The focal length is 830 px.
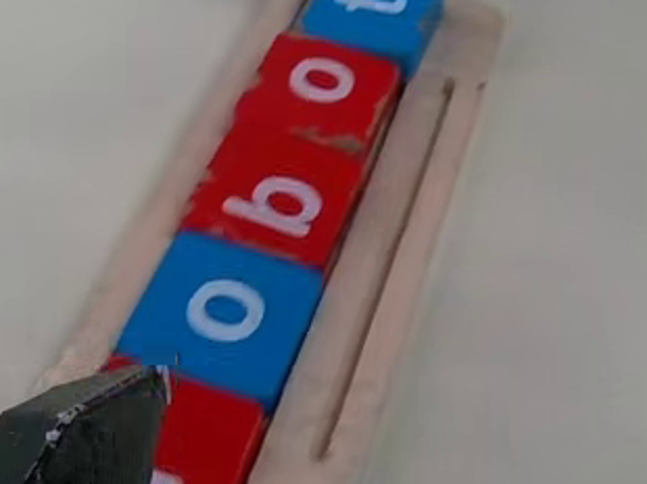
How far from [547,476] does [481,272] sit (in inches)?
1.72

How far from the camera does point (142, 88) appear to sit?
19.6 centimetres

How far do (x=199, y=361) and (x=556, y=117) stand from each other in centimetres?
10.2

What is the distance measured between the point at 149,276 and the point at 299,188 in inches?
1.41

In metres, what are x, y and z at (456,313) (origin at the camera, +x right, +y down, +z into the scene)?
(0.026, 0.014, 0.158)

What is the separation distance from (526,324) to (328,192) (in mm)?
49

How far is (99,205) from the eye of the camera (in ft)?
0.570

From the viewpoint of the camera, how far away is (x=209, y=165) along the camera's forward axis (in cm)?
17.5

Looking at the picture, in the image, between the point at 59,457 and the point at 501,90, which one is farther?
the point at 501,90

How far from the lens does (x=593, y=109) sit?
195 millimetres

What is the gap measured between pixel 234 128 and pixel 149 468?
100mm

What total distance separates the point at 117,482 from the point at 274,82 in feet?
0.406

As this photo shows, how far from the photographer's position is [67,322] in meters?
0.156

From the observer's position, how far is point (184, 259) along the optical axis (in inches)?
6.33

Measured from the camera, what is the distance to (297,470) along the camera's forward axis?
137 millimetres

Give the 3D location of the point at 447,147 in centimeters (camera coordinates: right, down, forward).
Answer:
(2.8, -2.1, 18.7)

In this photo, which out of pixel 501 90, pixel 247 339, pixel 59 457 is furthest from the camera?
pixel 501 90

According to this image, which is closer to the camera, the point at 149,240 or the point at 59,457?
the point at 59,457

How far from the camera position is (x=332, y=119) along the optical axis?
0.611ft

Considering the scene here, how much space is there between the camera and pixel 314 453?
14.0 centimetres

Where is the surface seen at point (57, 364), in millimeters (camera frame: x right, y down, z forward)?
(-48, 22, 149)

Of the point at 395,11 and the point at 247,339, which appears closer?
the point at 247,339

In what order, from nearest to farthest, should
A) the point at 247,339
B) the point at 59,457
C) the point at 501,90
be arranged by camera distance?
the point at 59,457 → the point at 247,339 → the point at 501,90
